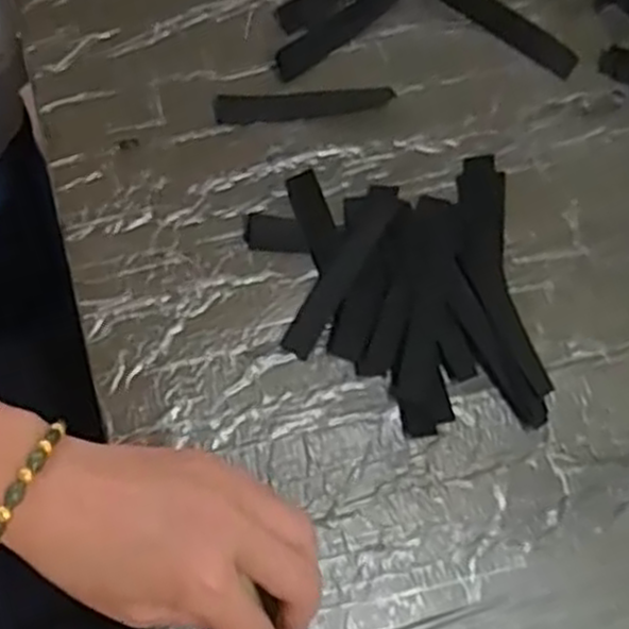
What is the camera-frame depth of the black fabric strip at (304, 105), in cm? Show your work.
Edge pixels: (213, 106), (395, 97)
Real size across the view ≈ 9.5 cm
Apparent size = sqrt((395 - 213)^2 + (106 - 97)^2) = 182 px
Focal length ≈ 830 px
Depth = focal length * real size / apparent size = 830 * 9.5 / 182 = 43.3 cm
